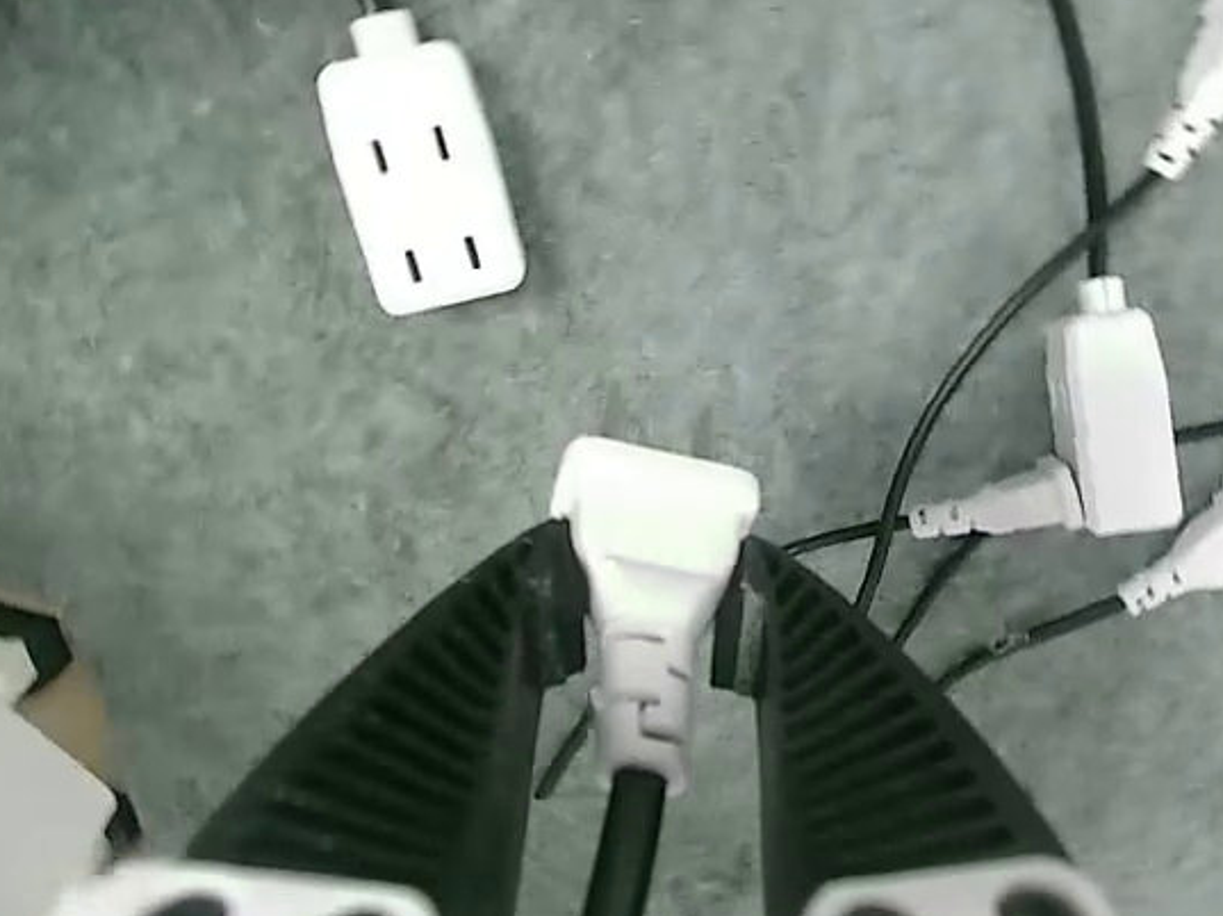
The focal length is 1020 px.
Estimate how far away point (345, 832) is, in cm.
8.2
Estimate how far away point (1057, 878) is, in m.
0.078
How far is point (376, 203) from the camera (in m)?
0.200
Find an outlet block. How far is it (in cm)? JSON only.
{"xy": [420, 174], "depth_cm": 20.0}
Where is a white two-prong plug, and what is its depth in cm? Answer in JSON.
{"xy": [654, 516], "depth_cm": 12.7}
